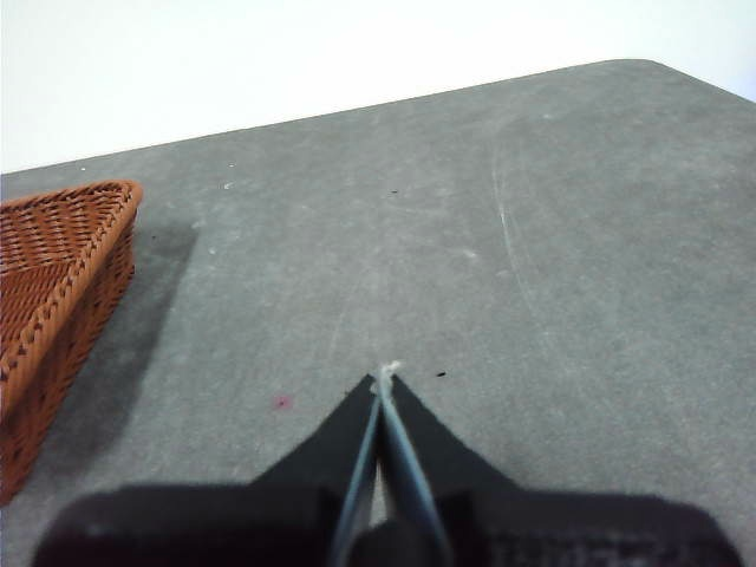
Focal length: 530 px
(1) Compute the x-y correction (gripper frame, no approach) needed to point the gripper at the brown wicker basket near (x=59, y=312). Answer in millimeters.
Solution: left 175 / down 46
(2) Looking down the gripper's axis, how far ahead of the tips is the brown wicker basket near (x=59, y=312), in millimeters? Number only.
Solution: 146
